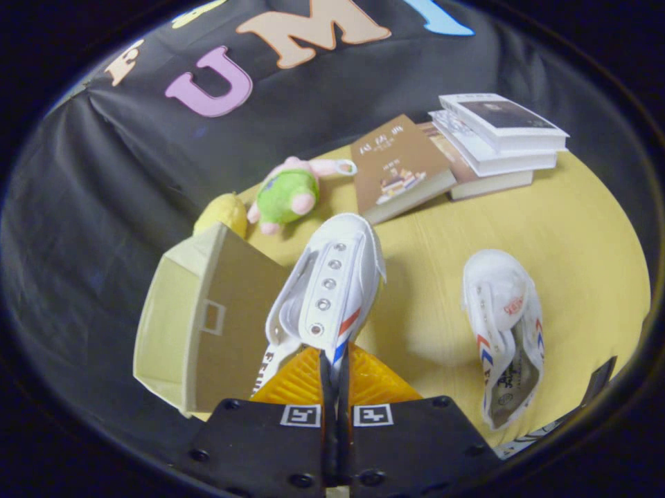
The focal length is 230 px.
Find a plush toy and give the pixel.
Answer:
[287,194]

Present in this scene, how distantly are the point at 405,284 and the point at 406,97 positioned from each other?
62.5cm

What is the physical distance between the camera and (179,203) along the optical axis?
0.813 m

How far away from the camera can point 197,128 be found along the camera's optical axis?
58.7 centimetres

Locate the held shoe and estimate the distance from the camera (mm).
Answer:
(332, 283), 149 mm

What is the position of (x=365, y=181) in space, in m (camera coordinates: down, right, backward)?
(-0.143, 0.060, -0.400)

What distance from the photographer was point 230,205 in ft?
1.744

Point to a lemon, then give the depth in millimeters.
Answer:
(222, 213), 517 millimeters

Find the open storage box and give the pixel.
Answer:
(200, 324)

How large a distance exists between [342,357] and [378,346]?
0.169 metres

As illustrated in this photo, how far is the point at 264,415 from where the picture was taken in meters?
0.058

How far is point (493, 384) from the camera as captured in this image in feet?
0.421

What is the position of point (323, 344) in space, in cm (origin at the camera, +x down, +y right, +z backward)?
(6.5, -0.6, -12.5)

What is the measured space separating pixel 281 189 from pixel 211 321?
0.290m

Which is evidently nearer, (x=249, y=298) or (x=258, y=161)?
(x=249, y=298)

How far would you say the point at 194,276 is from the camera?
1.295 feet

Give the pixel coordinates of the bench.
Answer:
(580, 229)

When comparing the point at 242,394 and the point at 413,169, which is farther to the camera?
the point at 413,169

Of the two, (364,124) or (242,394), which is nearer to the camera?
(242,394)

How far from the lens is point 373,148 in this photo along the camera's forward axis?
0.438 metres

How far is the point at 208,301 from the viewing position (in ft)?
0.696

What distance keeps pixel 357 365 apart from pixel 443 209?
316mm
